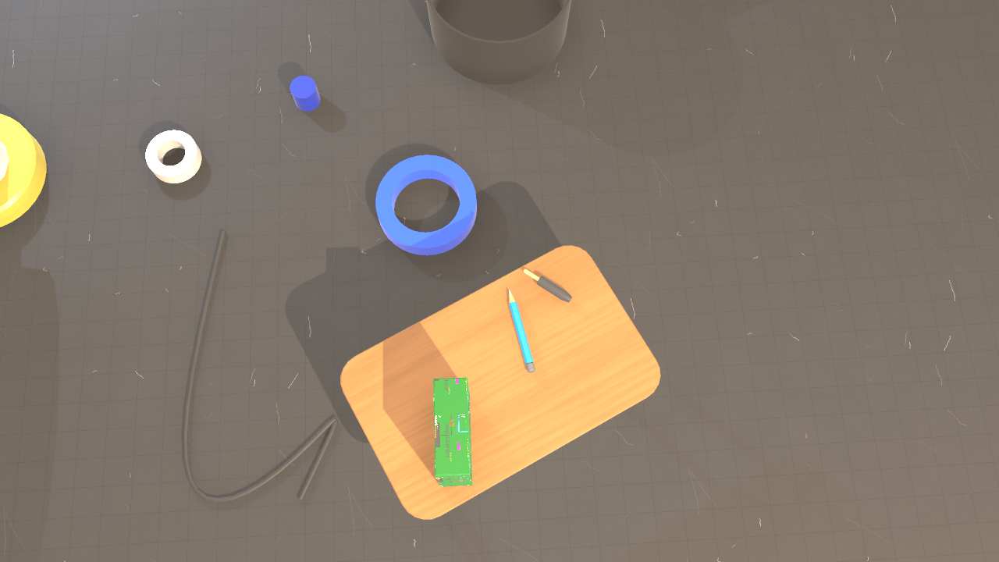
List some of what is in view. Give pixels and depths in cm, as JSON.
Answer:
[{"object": "box", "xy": [452, 432], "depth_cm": 85.6}, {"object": "cylinder", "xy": [305, 93], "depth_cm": 114.5}]

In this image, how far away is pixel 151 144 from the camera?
1.138 metres

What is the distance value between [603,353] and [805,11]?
0.548 m

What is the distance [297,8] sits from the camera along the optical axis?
3.992 ft

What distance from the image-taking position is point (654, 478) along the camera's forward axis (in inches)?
40.86

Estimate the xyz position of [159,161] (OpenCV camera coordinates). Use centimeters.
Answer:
(-38.9, -13.7, 113.6)

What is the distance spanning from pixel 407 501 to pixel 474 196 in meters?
0.361

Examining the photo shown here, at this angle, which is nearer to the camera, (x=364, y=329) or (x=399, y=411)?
(x=399, y=411)

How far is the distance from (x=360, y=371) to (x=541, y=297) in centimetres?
19.0

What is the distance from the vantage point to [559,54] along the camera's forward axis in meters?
1.197

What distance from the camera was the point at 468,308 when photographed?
97.6 centimetres

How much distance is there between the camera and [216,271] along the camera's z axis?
43.55 inches

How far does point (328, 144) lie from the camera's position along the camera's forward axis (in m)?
1.159

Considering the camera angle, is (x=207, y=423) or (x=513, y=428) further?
(x=207, y=423)

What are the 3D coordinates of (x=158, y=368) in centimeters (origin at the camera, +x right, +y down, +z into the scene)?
(-37.0, 9.5, 107.5)

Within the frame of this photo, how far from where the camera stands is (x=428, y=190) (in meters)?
1.141

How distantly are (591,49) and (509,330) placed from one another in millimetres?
413

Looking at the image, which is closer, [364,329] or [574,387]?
[574,387]
